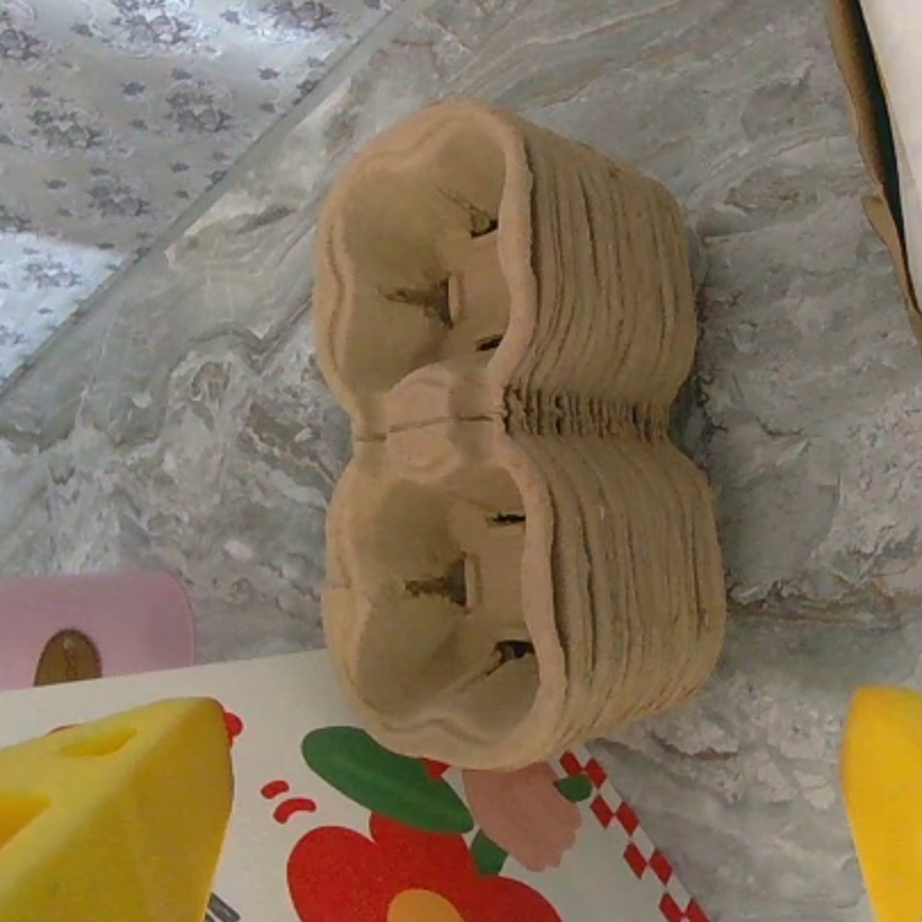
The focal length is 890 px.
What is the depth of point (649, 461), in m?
0.315
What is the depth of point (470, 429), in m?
0.283
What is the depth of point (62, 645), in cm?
54.0
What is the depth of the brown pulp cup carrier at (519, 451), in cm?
27.0
